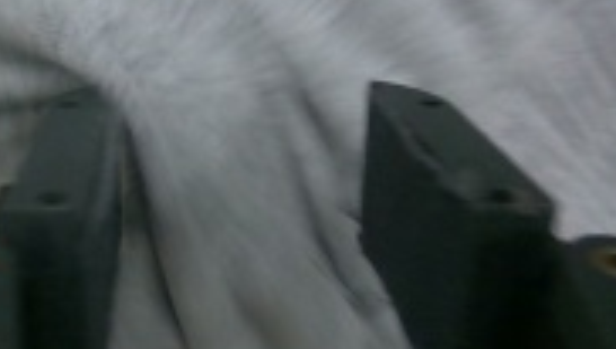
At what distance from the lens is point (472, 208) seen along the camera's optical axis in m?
0.074

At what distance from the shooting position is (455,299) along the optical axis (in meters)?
0.079

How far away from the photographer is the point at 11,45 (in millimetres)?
104

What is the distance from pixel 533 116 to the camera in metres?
0.191

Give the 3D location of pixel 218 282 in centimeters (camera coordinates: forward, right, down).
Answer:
(12.3, -1.5, 1.8)

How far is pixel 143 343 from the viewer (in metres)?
0.124

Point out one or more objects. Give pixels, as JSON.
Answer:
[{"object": "grey garment", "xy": [265, 38]}]

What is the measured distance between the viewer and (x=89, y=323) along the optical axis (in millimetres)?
76

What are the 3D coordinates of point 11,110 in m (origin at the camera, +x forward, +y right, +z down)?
(0.103, -0.044, -0.009)

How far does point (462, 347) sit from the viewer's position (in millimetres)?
80

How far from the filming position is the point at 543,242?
7.4 cm
